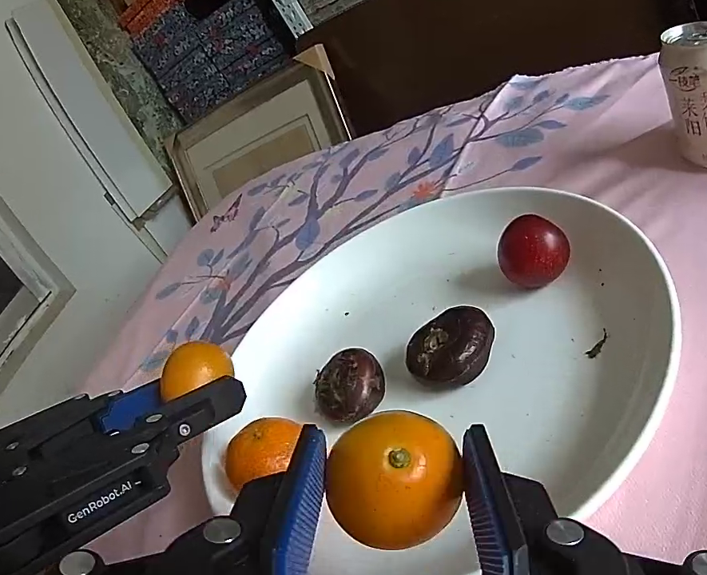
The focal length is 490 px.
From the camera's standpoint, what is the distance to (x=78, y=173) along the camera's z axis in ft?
4.28

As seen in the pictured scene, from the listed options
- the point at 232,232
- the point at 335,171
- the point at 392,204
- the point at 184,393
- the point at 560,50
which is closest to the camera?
the point at 184,393

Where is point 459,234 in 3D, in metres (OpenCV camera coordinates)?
(0.070, -0.035, 0.319)

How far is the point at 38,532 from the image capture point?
0.386 ft

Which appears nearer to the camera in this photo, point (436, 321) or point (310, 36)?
point (436, 321)

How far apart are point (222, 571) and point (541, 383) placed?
18.0cm

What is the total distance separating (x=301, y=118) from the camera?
122.9 cm

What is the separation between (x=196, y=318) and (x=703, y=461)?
0.45 metres

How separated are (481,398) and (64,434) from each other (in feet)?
0.66

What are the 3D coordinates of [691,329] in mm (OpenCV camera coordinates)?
(156, 17, 189)

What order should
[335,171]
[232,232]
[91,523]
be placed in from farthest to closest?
[232,232], [335,171], [91,523]

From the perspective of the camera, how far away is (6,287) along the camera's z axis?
48.89 inches

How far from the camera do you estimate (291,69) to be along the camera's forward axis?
116.9 centimetres

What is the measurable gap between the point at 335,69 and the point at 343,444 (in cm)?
120.8

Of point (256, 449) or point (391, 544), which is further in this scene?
point (256, 449)

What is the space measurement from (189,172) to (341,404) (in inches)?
55.89

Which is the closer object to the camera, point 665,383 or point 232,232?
point 665,383

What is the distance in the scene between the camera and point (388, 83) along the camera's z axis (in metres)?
1.13

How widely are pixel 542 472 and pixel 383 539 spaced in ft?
0.34

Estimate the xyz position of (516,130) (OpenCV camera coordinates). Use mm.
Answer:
(148, -147, 422)

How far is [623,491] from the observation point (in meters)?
0.16

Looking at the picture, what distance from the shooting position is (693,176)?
26.2cm

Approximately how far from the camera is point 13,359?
1.13 metres
